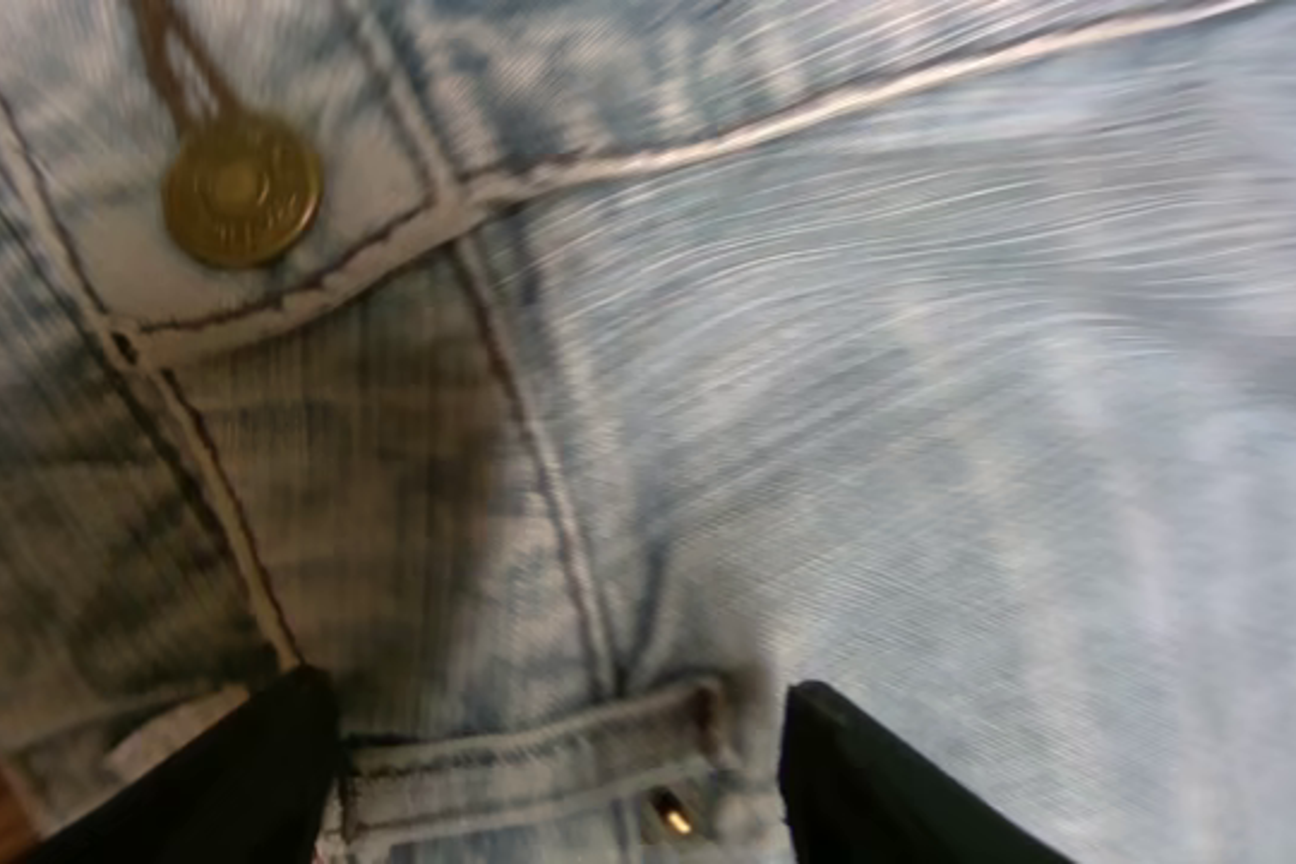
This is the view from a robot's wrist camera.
the metal button @ (241,181) compared to the denim @ (764,370), nearer: The metal button
grip width for the metal button @ (241,181): 18 millimetres
Euclidean distance the denim @ (764,370) to the metal button @ (241,181): 75 millimetres
